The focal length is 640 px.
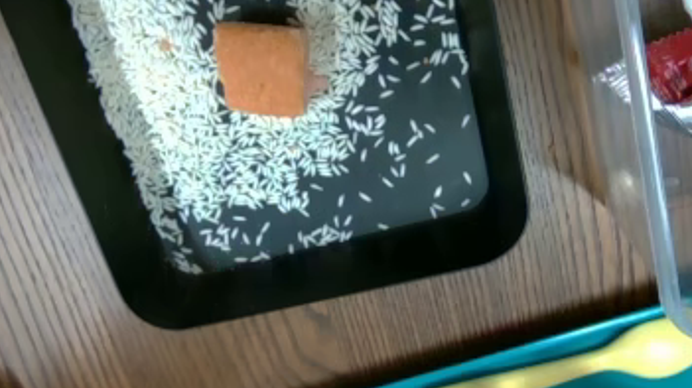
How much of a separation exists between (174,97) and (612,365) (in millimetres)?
256

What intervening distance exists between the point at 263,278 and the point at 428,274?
84 mm

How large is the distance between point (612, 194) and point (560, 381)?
10.2 cm

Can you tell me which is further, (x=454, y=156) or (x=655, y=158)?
(x=454, y=156)

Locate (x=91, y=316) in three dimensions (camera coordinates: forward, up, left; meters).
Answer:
(0.341, -0.066, 0.137)

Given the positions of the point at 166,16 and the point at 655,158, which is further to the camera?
the point at 166,16

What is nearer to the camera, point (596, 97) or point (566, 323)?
point (596, 97)

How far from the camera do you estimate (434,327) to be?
33.6 cm

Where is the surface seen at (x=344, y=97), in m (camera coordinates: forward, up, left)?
(0.295, 0.044, 0.001)

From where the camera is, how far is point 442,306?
0.332 metres

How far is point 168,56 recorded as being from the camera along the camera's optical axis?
29.1 cm

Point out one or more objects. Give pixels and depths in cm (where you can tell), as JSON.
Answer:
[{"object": "tub", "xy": [631, 158]}, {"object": "black tray", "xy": [318, 272], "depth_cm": 31.1}]

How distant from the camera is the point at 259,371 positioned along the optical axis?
13.73 inches

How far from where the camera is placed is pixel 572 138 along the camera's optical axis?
0.989 feet

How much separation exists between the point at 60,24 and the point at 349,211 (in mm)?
157

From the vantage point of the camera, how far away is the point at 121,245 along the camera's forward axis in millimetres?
300

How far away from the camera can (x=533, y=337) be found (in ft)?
1.101

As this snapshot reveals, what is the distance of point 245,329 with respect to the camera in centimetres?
34.1
